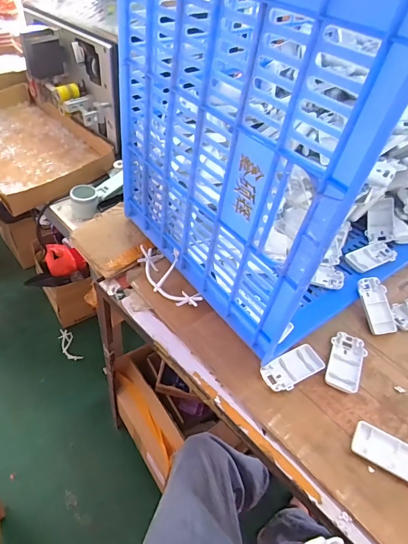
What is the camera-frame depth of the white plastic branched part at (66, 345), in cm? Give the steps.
Edge pixels: (61, 329), (75, 361)
Actual size across the view ≈ 13.3 cm
Size in pixels = √((75 − 61)² + (361 − 329)²) = 35 px
Focal length ≈ 360 px
Depth = focal length × actual size / size in pixels = 360 × 13.3 / 35 = 136.8 cm
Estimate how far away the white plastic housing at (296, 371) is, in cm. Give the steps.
Edge pixels: (265, 383), (317, 354)
Actual size across the view ≈ 9.2 cm
Size in pixels = √((317 − 265)² + (383 − 354)²) = 60 px
Depth = focal length × actual size / size in pixels = 360 × 9.2 / 60 = 55.2 cm
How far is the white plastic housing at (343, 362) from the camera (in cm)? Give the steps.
Edge pixels: (352, 336), (338, 390)
Actual size across the view ≈ 8.7 cm
Size in pixels = √((352 − 338)² + (390 − 336)²) = 56 px
Depth = focal length × actual size / size in pixels = 360 × 8.7 / 56 = 55.9 cm
